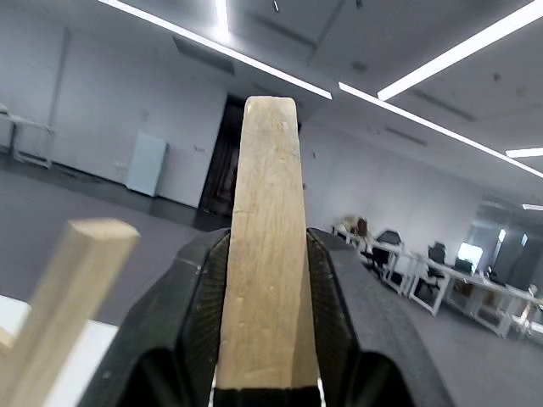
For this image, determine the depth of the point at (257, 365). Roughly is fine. 8 centimeters
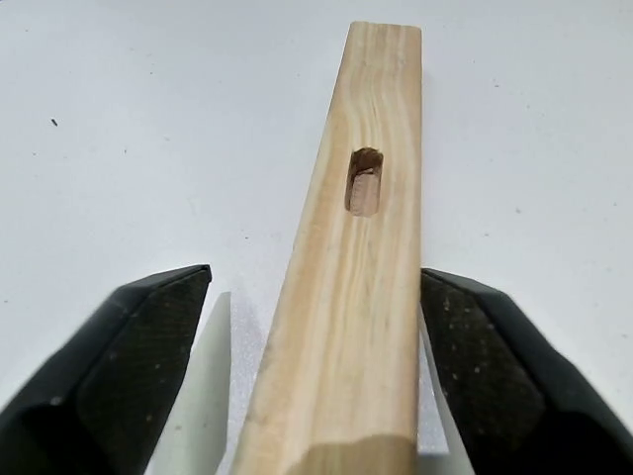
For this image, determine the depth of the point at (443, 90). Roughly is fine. 15 centimeters
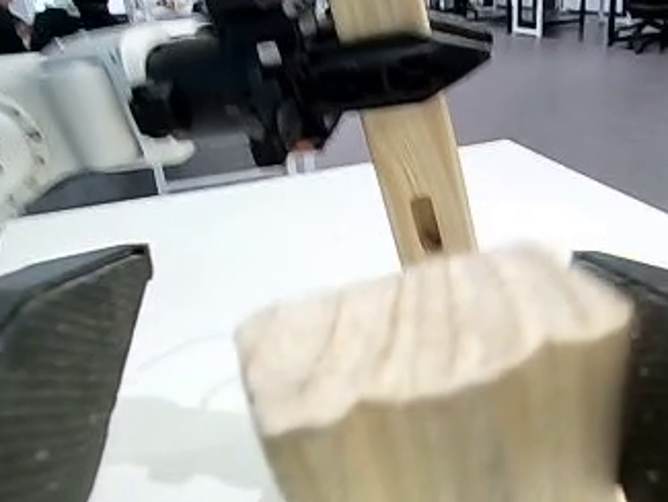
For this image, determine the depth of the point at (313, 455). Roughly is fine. 7 centimeters
